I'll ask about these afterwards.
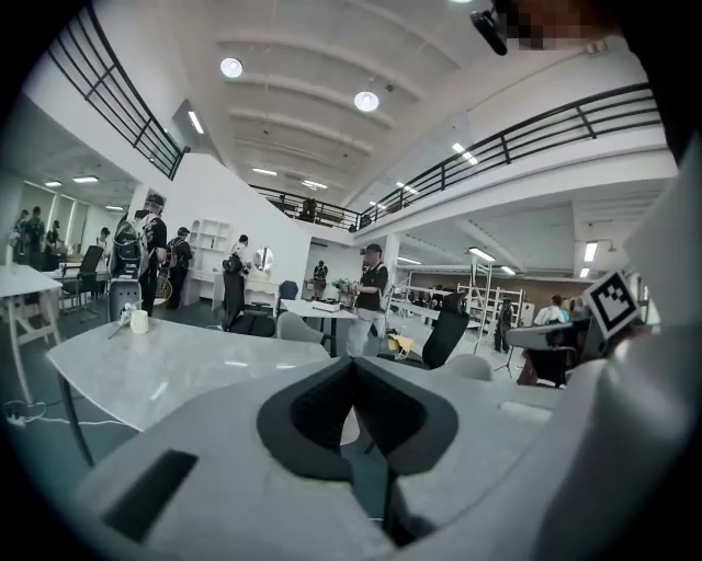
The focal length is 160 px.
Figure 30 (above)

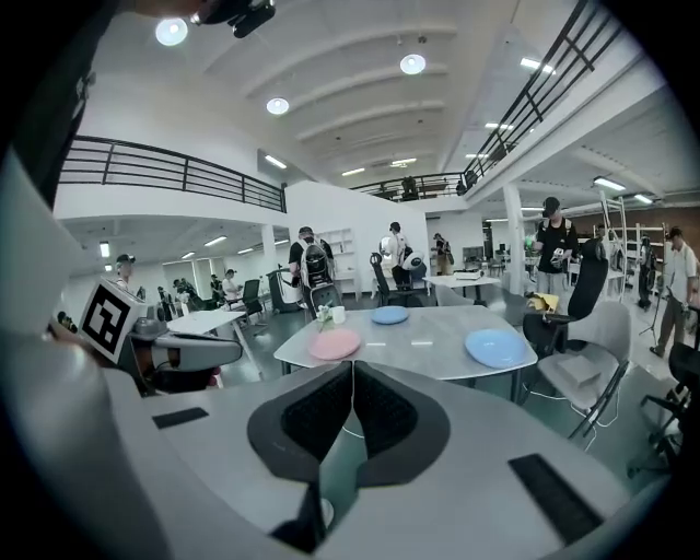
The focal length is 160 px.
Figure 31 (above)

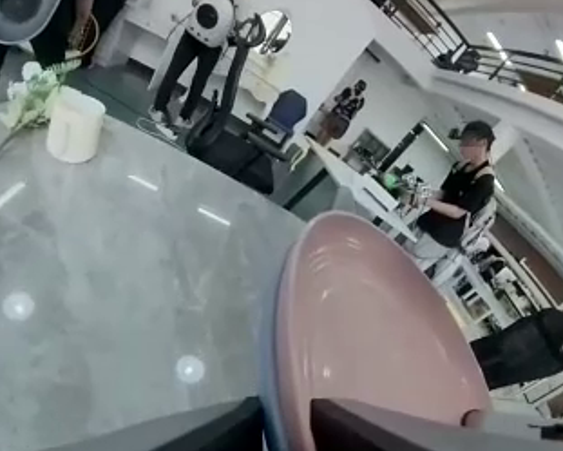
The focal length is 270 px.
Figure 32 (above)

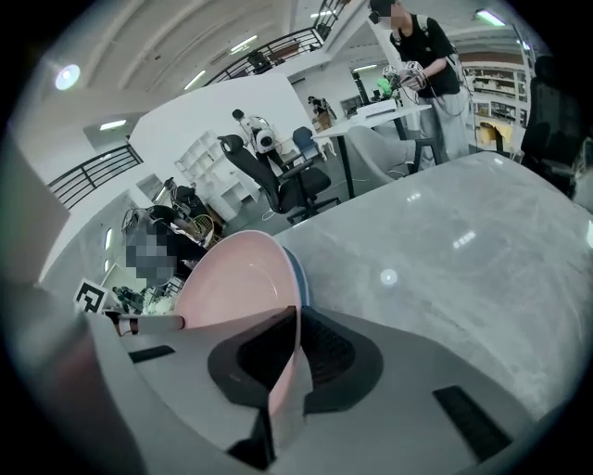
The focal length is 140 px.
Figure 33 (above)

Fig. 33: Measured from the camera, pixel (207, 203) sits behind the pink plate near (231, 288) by 2.65 meters.
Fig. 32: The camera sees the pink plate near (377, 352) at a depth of 0.15 meters.
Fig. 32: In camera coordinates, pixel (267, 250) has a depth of 0.55 meters.
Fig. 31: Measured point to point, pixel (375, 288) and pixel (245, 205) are 3.89 meters apart.
